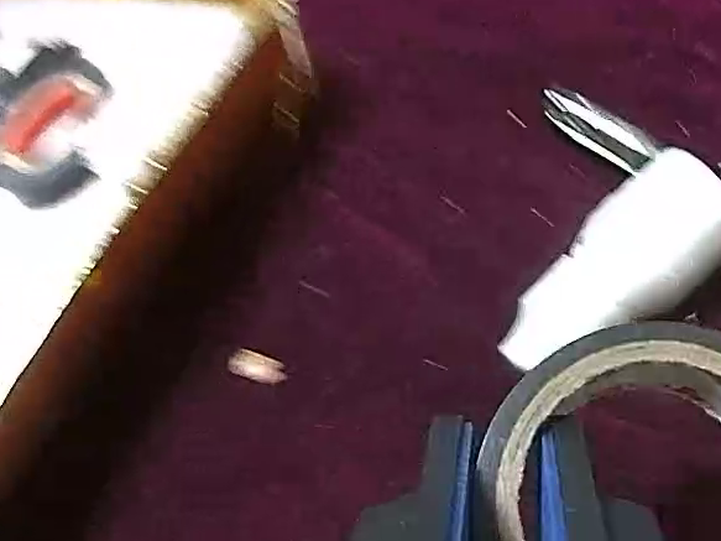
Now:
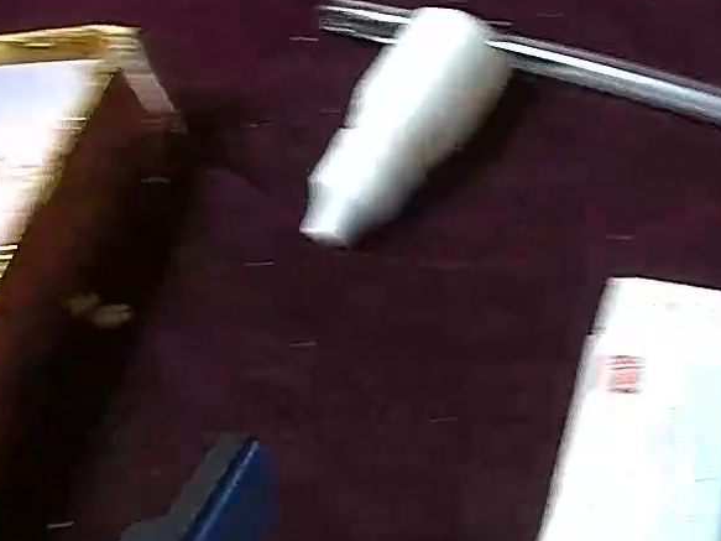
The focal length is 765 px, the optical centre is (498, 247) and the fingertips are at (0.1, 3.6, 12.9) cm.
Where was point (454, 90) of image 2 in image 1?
[683, 248]
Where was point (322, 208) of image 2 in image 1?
[518, 328]
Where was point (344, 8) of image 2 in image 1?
[566, 101]
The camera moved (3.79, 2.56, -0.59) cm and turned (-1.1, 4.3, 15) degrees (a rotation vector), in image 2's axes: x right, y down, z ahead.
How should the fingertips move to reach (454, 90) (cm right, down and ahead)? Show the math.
Same point in image 1: (683, 248)
Lens distortion: small
Without the rotation = (683, 248) rotated by (1.1, -4.3, -15) degrees = (616, 194)
Shift in x = 616 - 454 = 162 px
Pixels from centre = 616 - 498 = 118 px
Depth = (focal length * move right - pixels from centre * move ahead) / shift = (765 * 3.79 - 118 * (-0.59)) / 162 = (2899.35 - (-69.62)) / 162 = 2968.97 / 162 = 18.3 cm
Right of the camera = (x - centre x) * depth / focal length = (454 - 498) * 18.3 / 765 = -1.1 cm
Down from the camera = (y - centre y) * depth / focal length = (90 - 247) * 18.3 / 765 = -3.8 cm
From the fingertips = (right, down, depth) - fingertips = (-1.1, -3.8, 18.3) - (0.1, 3.6, 12.9) = (-1.2, -7.4, 5.4) cm
Is that point where the fingertips would close? no
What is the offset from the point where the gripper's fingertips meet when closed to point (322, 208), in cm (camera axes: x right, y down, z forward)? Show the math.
Same point in image 1: (518, 328)
Lens distortion: small
Without the rotation = (518, 328) rotated by (1.1, -4.3, -15) degrees = (480, 313)
Shift in x = 480 - 322 = 158 px
Pixels from centre = 480 - 498 = -18 px
Depth = (focal length * move right - pixels from centre * move ahead) / shift = (765 * 3.79 - (-18) * (-0.59)) / 158 = (2899.35 - 10.62) / 158 = 2888.73 / 158 = 18.3 cm
Right of the camera = (x - centre x) * depth / focal length = (322 - 498) * 18.3 / 765 = -4.2 cm
Down from the camera = (y - centre y) * depth / focal length = (208 - 247) * 18.3 / 765 = -0.9 cm
From the fingertips = (right, down, depth) - fingertips = (-4.2, -0.9, 18.3) - (0.1, 3.6, 12.9) = (-4.3, -4.5, 5.4) cm
Is that point where the fingertips would close? no
